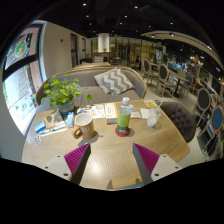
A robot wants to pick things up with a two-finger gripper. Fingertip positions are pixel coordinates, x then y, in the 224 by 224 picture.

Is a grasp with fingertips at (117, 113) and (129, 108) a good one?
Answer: No

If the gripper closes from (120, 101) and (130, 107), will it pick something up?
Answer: Yes

